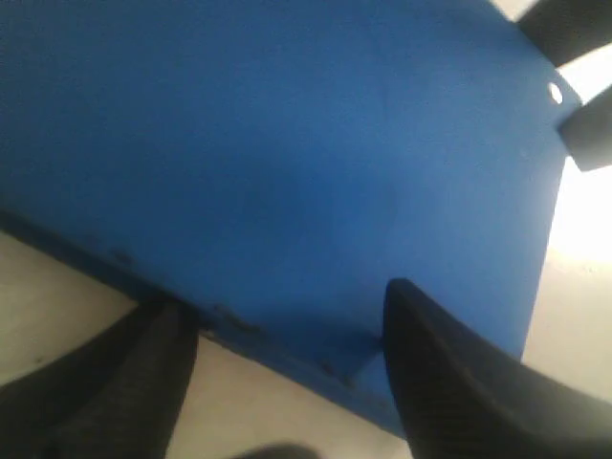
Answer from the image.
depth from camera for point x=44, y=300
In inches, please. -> roughly 4.4 inches
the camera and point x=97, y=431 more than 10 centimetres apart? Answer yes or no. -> no
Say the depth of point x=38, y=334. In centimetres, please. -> roughly 10.9 centimetres
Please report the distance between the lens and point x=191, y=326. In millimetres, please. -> roughly 111 millimetres
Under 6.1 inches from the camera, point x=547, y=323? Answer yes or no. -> no
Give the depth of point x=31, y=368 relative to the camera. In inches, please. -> roughly 4.2 inches
